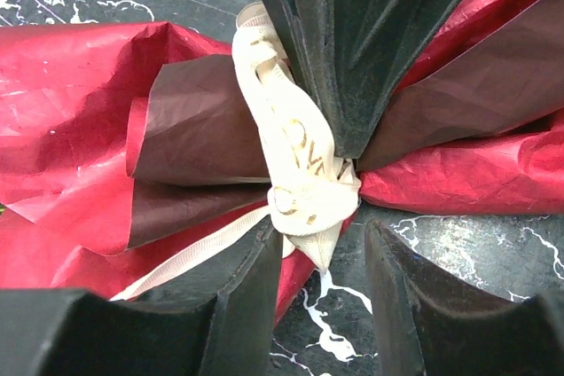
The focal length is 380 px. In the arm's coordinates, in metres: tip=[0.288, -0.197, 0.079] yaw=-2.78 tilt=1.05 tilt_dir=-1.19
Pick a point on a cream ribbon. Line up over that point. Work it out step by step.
Cream ribbon: at (312, 196)
Where the gripper would land: (322, 224)
Offset right in the image ≈ -0.001 m
Offset up in the image ≈ 0.008 m
Image right, in the arm's axes = (cos(yaw), sin(yaw)) = (cos(-2.78), sin(-2.78)) = (-0.935, -0.354)
Image up, in the arm's axes = (-sin(yaw), cos(yaw)) = (0.354, -0.935)
Move = offset right × image right + offset up × image up = -0.001 × (-0.935, -0.354) + 0.008 × (0.354, -0.935) = (0.004, -0.007) m
Target = tip + move = (0.288, -0.197) + (0.004, -0.007) = (0.292, -0.204) m
Distance to move = √(0.004² + (-0.007)²) = 0.008 m
Lined up already (within 0.02 m)? 0.008 < 0.02, so yes
